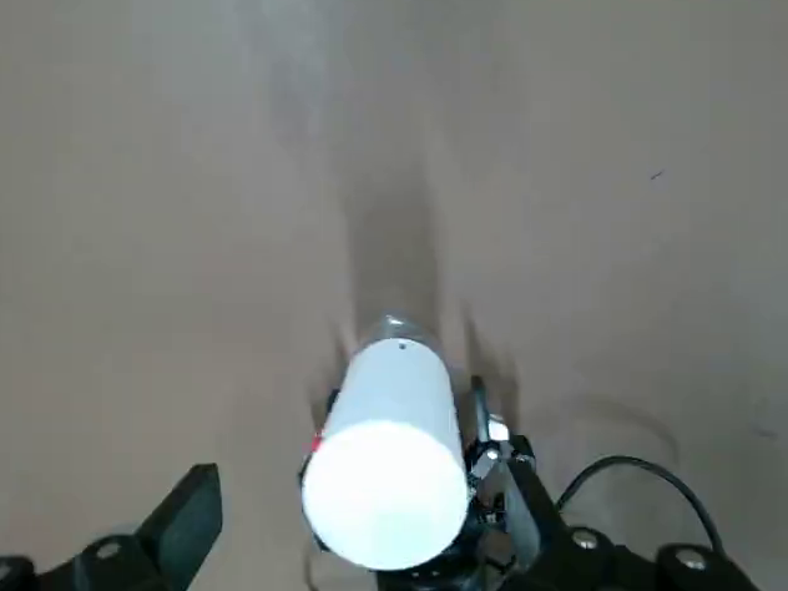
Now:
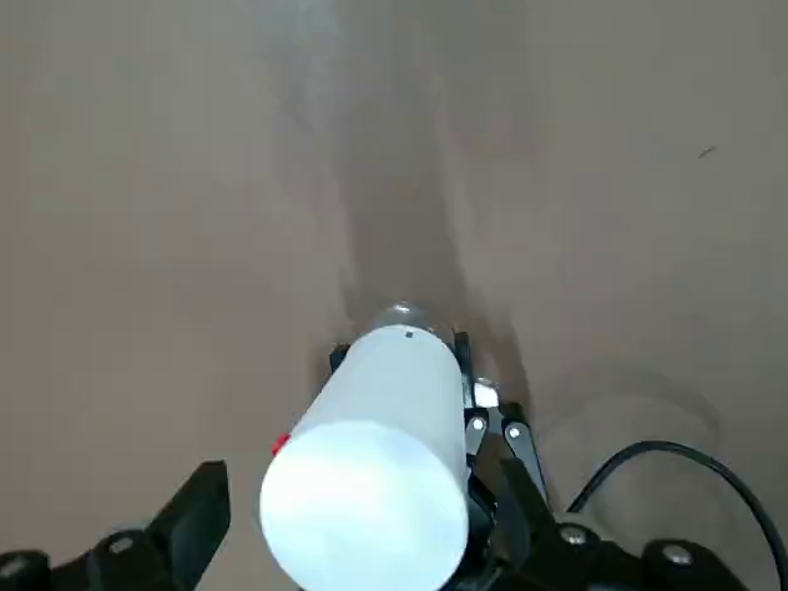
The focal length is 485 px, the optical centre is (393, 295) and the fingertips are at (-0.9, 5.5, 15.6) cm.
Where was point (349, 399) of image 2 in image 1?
[365, 403]
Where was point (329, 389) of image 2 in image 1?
[345, 396]
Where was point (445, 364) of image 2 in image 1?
[436, 370]
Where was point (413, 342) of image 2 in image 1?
[407, 353]
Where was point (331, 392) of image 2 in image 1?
[347, 397]
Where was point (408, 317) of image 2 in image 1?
[400, 331]
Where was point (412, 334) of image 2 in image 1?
[405, 346]
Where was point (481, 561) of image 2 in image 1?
[475, 560]
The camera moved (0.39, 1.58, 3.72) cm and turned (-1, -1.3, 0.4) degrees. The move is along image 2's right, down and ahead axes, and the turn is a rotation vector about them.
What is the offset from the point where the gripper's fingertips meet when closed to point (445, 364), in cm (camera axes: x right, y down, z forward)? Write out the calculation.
Match in image 1: (436, 370)
Lens distortion: small
Corrected for the turn = (436, 370) rotated by (1, 1.3, -0.4) degrees = (447, 361)
Parallax in y = 361 − 364 = -3 px, too small to triangulate
Depth ≈ 20.8 cm
Right of the camera = (x − centre x) × depth / focal length = (445 − 393) × 20.8 / 485 = 2.2 cm
Down from the camera = (y − centre y) × depth / focal length = (364 − 295) × 20.8 / 485 = 3.0 cm
From the fingertips = (right, down, depth) − fingertips = (2.2, 3.0, 20.8) − (-0.9, 5.5, 15.6) = (3.1, -2.5, 5.2) cm
Between the fingers? no
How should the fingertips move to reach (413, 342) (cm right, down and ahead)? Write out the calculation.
Match in image 1: (407, 353)
Lens distortion: small
Corrected for the turn = (407, 353) rotated by (1, 1.3, -0.4) degrees = (418, 344)
Parallax in x = 418 − 413 = 5 px, too small to triangulate
Depth ≈ 21.2 cm
Right of the camera = (x − centre x) × depth / focal length = (413 − 393) × 21.2 / 485 = 0.9 cm
Down from the camera = (y − centre y) × depth / focal length = (342 − 295) × 21.2 / 485 = 2.1 cm
From the fingertips = (right, down, depth) − fingertips = (0.9, 2.1, 21.2) − (-0.9, 5.5, 15.6) = (1.8, -3.4, 5.6) cm
Between the fingers? no
